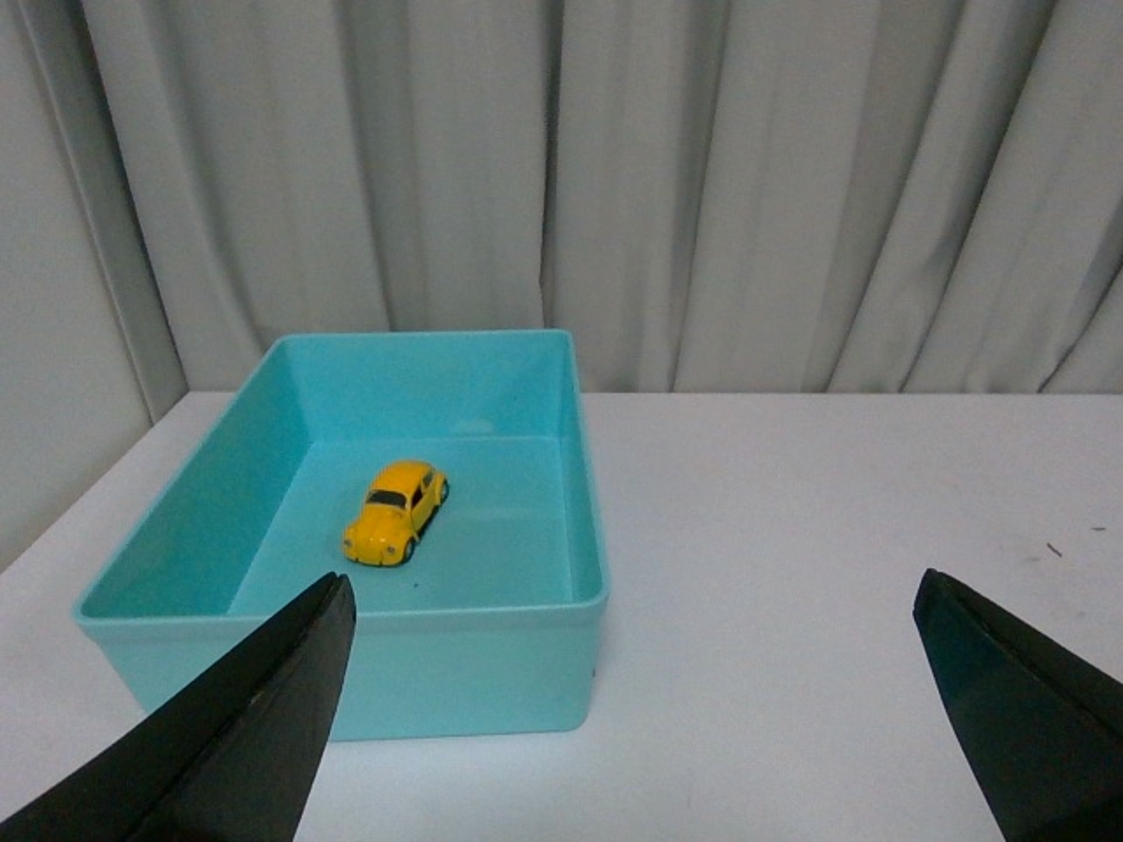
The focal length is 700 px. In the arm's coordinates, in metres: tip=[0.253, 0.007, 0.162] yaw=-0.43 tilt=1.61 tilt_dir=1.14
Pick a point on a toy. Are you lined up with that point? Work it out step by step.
Toy: pixel (395, 509)
Spot straight below the gripper: below the picture
Offset right in the picture ≈ -0.113 m
Offset up in the picture ≈ 0.301 m
Picture right, in the arm's axes = (cos(yaw), sin(yaw)) = (cos(-0.43), sin(-0.43)) = (0.909, -0.417)
Picture up, in the arm's axes = (-sin(yaw), cos(yaw)) = (0.417, 0.909)
Move = offset right × picture right + offset up × picture up = -0.113 × (0.909, -0.417) + 0.301 × (0.417, 0.909) = (0.023, 0.321) m
New position = tip + move = (0.253, 0.007) + (0.023, 0.321) = (0.276, 0.328) m
Length of the move = √(0.023² + 0.321²) = 0.322 m
Lined up (within 0.02 m)? 0.322 ≥ 0.02, so no
